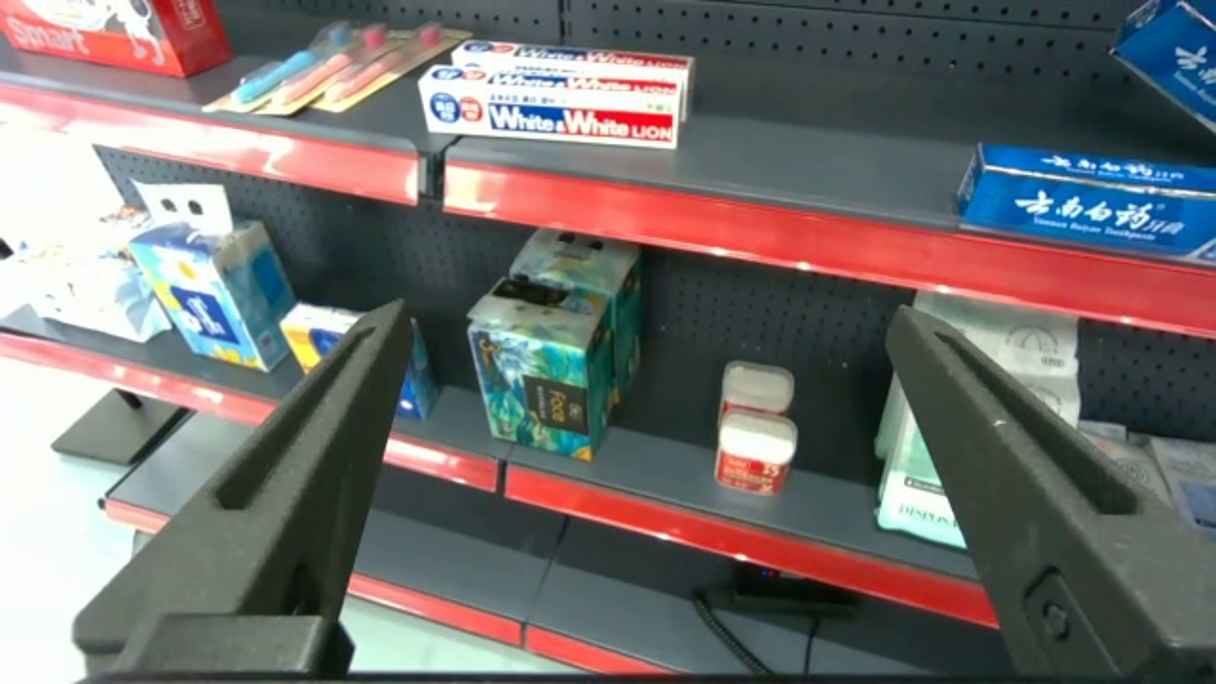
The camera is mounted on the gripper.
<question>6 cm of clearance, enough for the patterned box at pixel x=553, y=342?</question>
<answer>No</answer>
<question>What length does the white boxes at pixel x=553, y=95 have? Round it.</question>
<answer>~20 cm</answer>
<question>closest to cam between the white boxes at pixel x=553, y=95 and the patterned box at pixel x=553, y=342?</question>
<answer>The white boxes</answer>
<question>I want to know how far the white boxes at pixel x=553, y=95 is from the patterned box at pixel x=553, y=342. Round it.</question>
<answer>~24 cm</answer>
